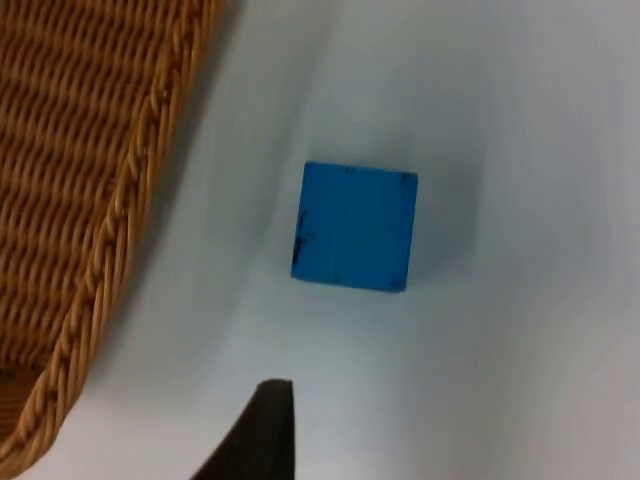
Which one is more distant from the lens: the spot at (410,221) or the spot at (550,343)?

the spot at (550,343)

What's the depth of the spot at (348,255) in this frame?

10.0 inches

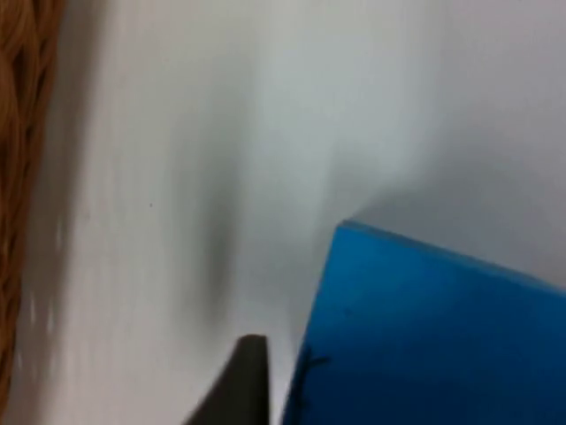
What's the depth of the spot at (55,400) in this frame?

6.5 inches

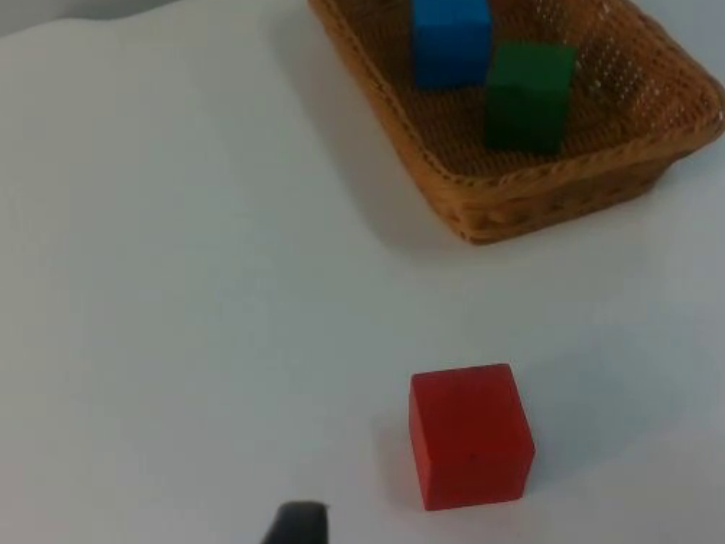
What's the depth of the spot at (537,430) in this frame?

18.1 inches

